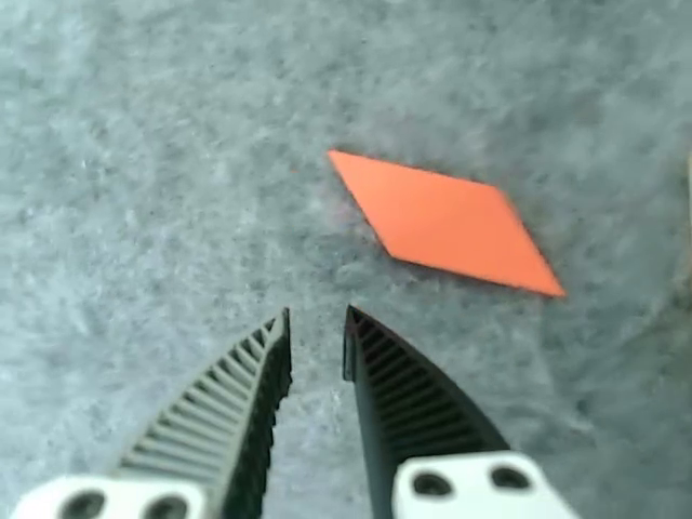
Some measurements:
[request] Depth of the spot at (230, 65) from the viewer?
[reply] 13.5 centimeters.
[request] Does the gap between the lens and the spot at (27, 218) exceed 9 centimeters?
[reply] Yes.
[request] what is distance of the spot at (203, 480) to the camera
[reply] 7.5 centimeters.
